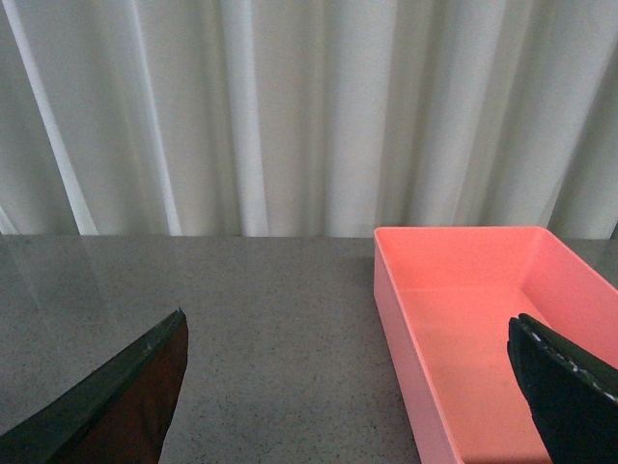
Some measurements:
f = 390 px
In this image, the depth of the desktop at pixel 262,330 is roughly 49.4 cm.
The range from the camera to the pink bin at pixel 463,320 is 50.6 cm.
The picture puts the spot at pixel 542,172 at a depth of 62.8 cm.
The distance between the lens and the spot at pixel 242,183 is 65.7 cm.
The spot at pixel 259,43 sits 52.8 cm from the camera.
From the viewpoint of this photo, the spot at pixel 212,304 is 53.5 cm away.
